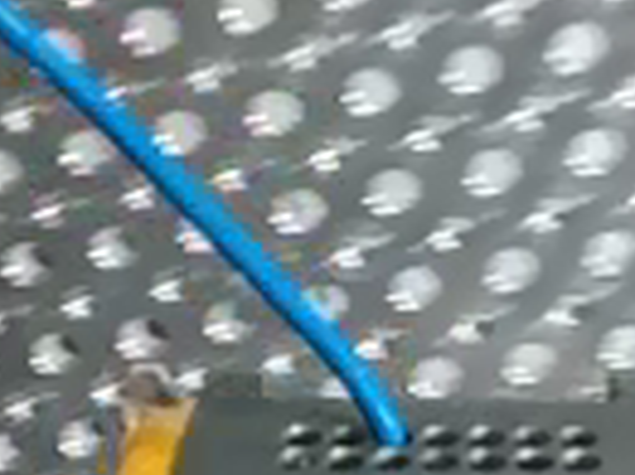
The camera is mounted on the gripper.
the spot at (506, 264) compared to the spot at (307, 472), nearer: The spot at (307, 472)
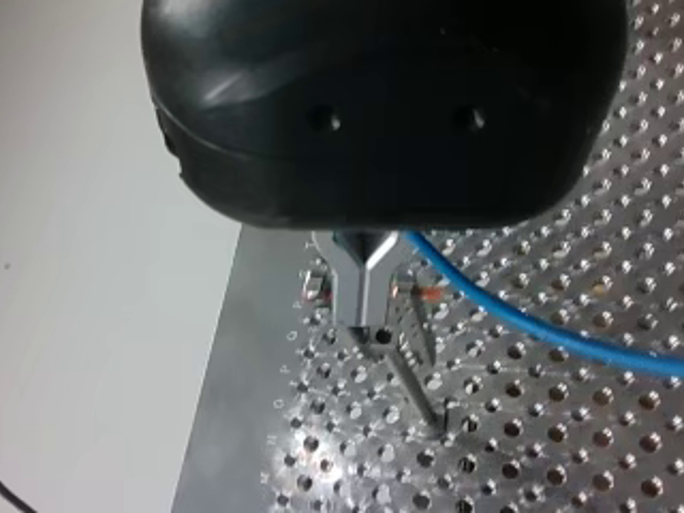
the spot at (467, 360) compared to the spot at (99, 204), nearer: The spot at (467, 360)
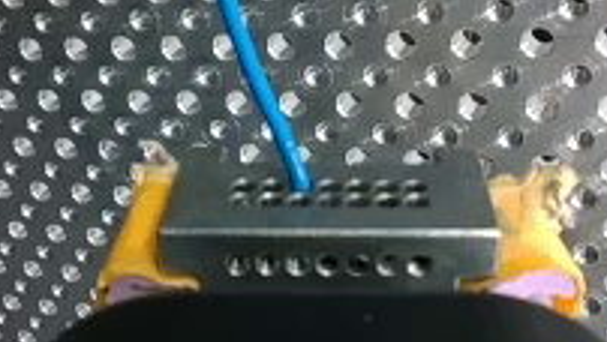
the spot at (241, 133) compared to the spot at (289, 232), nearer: The spot at (289, 232)
